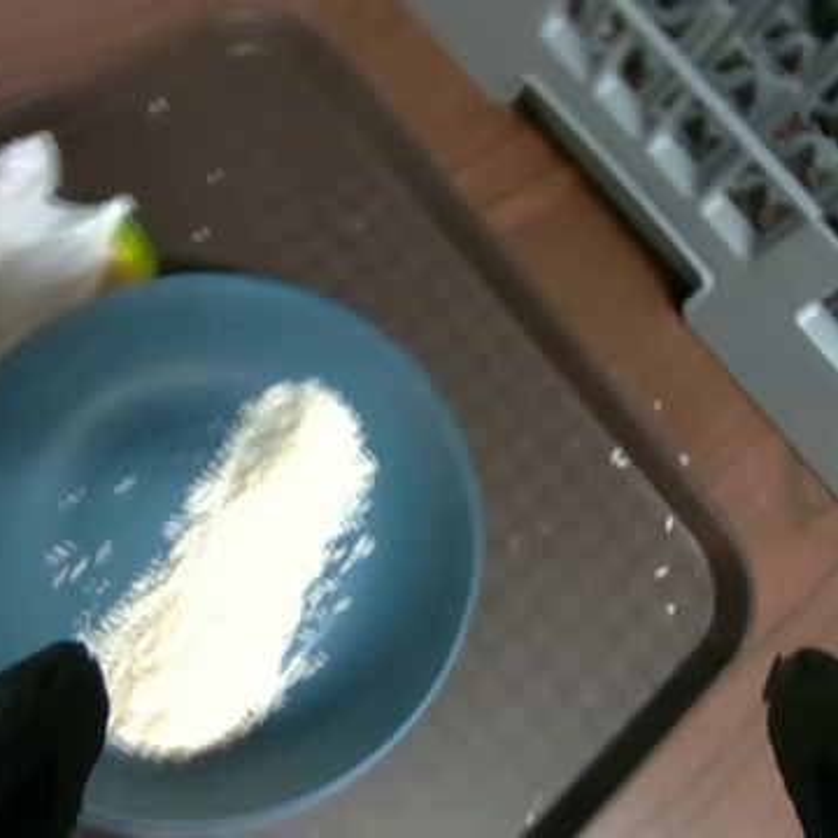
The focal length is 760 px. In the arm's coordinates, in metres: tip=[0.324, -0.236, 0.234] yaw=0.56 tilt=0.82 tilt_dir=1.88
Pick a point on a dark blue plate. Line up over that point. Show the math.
Dark blue plate: pixel (87, 429)
Going straight down, the gripper lands at: (284, 678)
Gap right in the image: about -0.089 m
Gap up in the image: about 0.097 m
Image right, in the arm's axes = (cos(yaw), sin(yaw)) = (cos(0.56), sin(0.56)) = (0.847, 0.531)
Image up, in the arm's axes = (-sin(yaw), cos(yaw)) = (-0.531, 0.847)
Move = gap right * image right + gap up * image up = -0.089 * (0.847, 0.531) + 0.097 * (-0.531, 0.847) = (-0.127, 0.035) m
New position = tip + move = (0.324, -0.236) + (-0.127, 0.035) = (0.197, -0.201) m
Distance to move = sqrt((-0.127)^2 + 0.035^2) = 0.132 m
Lined up already (within 0.02 m)? 0.132 >= 0.02, so no
